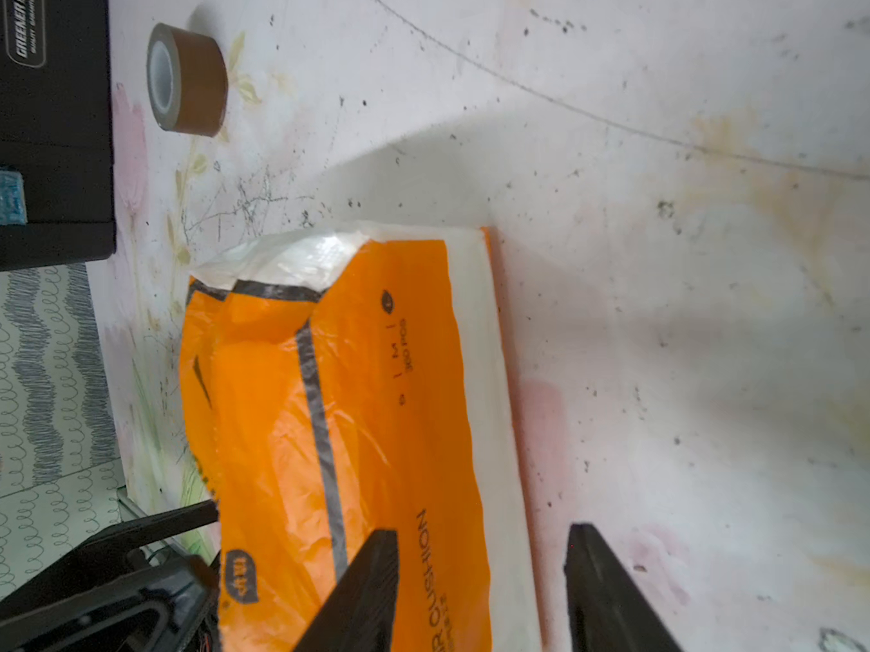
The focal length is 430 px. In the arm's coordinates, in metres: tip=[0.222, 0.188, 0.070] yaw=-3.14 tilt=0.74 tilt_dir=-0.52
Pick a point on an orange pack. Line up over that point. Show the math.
Orange pack: at (344, 364)
Spot straight below the gripper: (593, 451)
Offset right in the picture ≈ -0.037 m
Offset up in the picture ≈ 0.035 m
Picture right, in the arm's axes = (cos(yaw), sin(yaw)) = (cos(-3.14), sin(-3.14)) = (-1.000, -0.002)
Picture up, in the arm's axes = (-sin(yaw), cos(yaw)) = (0.002, -1.000)
Move = offset right · picture right + offset up · picture up = -0.037 · (-1.000, -0.002) + 0.035 · (0.002, -1.000) = (0.037, -0.035) m
New position = tip + move = (0.222, 0.188) + (0.037, -0.035) = (0.259, 0.153) m
Length of the move = √(0.037² + (-0.035)²) = 0.051 m
Already lined up (within 0.02 m)? 0.051 ≥ 0.02, so no
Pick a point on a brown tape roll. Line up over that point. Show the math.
Brown tape roll: at (185, 56)
Spot straight below the gripper: (593, 451)
Offset right in the picture ≈ -0.240 m
Offset up in the picture ≈ 0.161 m
Picture right, in the arm's axes = (cos(yaw), sin(yaw)) = (cos(-3.14), sin(-3.14)) = (-1.000, -0.002)
Picture up, in the arm's axes = (-sin(yaw), cos(yaw)) = (0.002, -1.000)
Move = offset right · picture right + offset up · picture up = -0.240 · (-1.000, -0.002) + 0.161 · (0.002, -1.000) = (0.240, -0.161) m
New position = tip + move = (0.222, 0.188) + (0.240, -0.161) = (0.462, 0.027) m
Length of the move = √(0.240² + (-0.161)²) = 0.289 m
Already lined up (within 0.02 m)? 0.289 ≥ 0.02, so no
